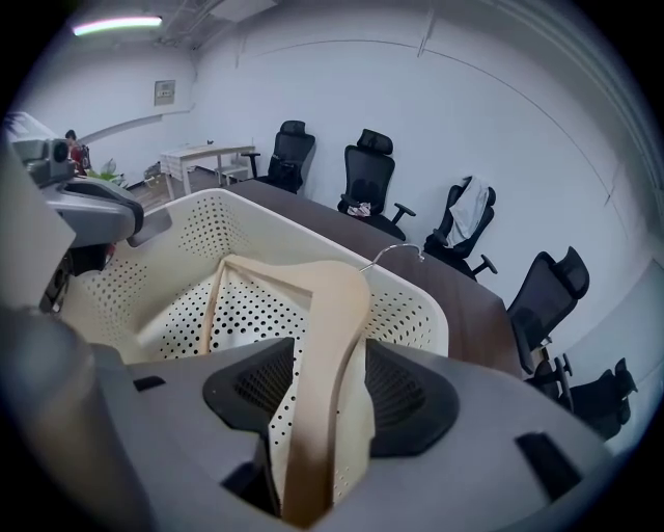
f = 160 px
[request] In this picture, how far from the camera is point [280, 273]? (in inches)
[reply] 6.2 in.
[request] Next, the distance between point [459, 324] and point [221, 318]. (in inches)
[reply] Somewhere around 19.0 in.
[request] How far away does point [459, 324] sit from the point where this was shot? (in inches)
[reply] 11.7 in from the camera.
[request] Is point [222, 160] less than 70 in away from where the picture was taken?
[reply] nope
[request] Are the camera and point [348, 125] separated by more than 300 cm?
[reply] nope
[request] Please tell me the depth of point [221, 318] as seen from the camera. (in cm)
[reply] It's 20.3 cm away.
